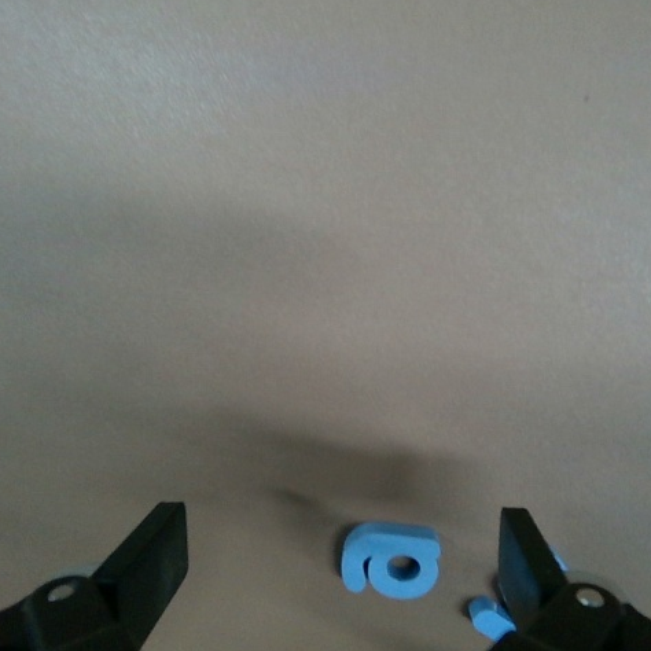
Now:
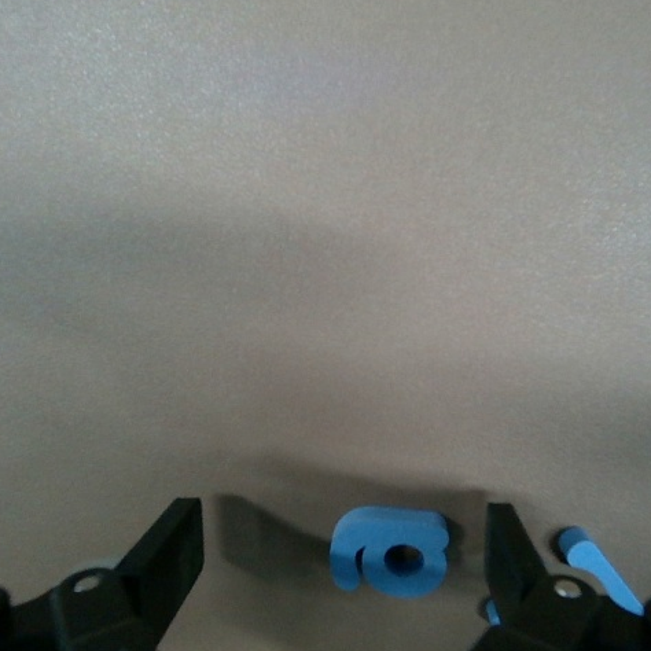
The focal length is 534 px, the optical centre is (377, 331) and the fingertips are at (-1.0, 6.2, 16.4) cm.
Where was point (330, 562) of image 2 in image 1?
[341, 568]
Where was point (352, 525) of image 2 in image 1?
[359, 539]
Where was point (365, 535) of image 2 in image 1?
[370, 547]
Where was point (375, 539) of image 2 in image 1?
[379, 550]
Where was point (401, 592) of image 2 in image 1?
[401, 593]
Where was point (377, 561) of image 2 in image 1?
[380, 568]
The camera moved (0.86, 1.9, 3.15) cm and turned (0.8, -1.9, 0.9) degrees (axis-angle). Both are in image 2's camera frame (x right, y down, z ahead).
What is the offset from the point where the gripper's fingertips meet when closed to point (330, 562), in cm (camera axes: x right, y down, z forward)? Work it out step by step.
Same point in image 1: (341, 568)
Lens distortion: small
Corrected for the turn = (341, 568) rotated by (-0.8, 1.9, -0.9) degrees = (362, 577)
Parallax in x = 362 - 330 = 32 px
Pixels from centre = 362 - 377 = -15 px
Depth = (focal length * move right - pixels from centre * move ahead) / parallax = (534 * 0.86 - (-15) * 3.15) / 32 = (459.24 - (-47.25)) / 32 = 506.49 / 32 = 15.8 cm
Right of the camera = (x - centre x) * depth / focal length = (330 - 377) * 15.8 / 534 = -1.4 cm
Down from the camera = (y - centre y) * depth / focal length = (562 - 331) * 15.8 / 534 = 6.8 cm
From the fingertips = (right, down, depth) - fingertips = (-1.4, 6.8, 15.8) - (-1.0, 6.2, 16.4) = (-0.4, 0.6, -0.6) cm
If I closed now, would that point be between the fingertips? yes
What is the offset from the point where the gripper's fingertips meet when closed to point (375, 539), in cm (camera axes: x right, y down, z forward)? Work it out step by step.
Same point in image 1: (379, 550)
Lens distortion: small
Corrected for the turn = (379, 550) rotated by (-0.8, 1.9, -0.9) degrees = (400, 559)
Parallax in x = 400 - 375 = 25 px
Pixels from centre = 400 - 377 = 23 px
Depth = (focal length * move right - pixels from centre * move ahead) / parallax = (534 * 0.86 - 23 * 3.15) / 25 = (459.24 - 72.45) / 25 = 386.79 / 25 = 15.5 cm
Right of the camera = (x - centre x) * depth / focal length = (375 - 377) * 15.5 / 534 = -0.1 cm
Down from the camera = (y - centre y) * depth / focal length = (539 - 331) * 15.5 / 534 = 6.0 cm
From the fingertips = (right, down, depth) - fingertips = (-0.1, 6.0, 15.5) - (-1.0, 6.2, 16.4) = (0.9, -0.2, -0.9) cm
If I closed now, would that point be between the fingertips? yes
